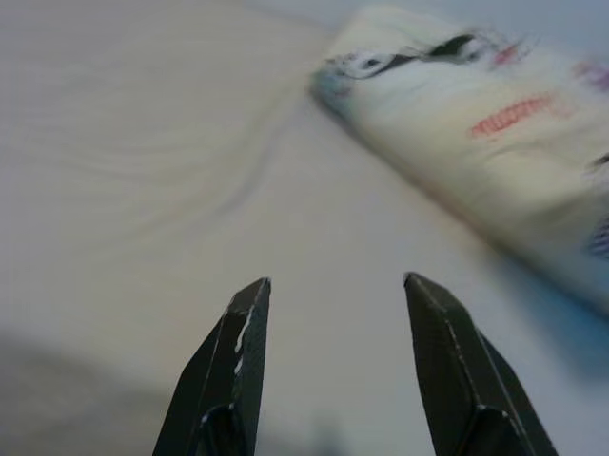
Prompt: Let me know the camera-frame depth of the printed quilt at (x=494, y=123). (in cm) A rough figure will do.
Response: ~40 centimetres

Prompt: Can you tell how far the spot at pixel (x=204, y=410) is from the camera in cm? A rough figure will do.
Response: ~7 centimetres

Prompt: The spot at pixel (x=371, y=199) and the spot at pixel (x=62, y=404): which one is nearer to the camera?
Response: the spot at pixel (x=62, y=404)

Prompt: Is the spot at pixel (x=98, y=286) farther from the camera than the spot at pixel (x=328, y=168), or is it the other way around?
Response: the spot at pixel (x=328, y=168)

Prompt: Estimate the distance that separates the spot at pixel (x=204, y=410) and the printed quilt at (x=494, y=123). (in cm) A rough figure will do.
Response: ~42 centimetres

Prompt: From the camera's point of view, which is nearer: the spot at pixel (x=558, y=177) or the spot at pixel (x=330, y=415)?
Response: the spot at pixel (x=330, y=415)

